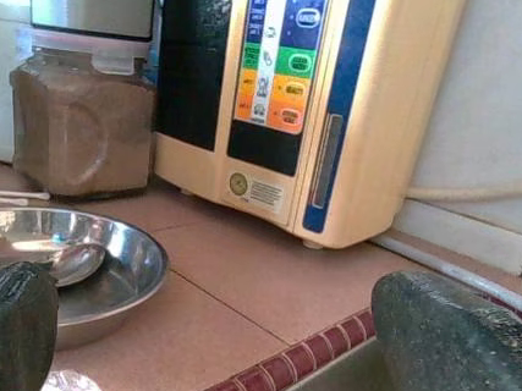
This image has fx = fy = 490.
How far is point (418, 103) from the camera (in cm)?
36.7
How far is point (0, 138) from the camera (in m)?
0.528
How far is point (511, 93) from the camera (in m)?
0.400
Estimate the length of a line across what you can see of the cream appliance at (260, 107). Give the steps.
True size ≈ 23.3 cm
Opposite edges: (159, 103), (428, 114)
Size in the image = √((428 - 159)² + (114 - 103)²) = 269 px
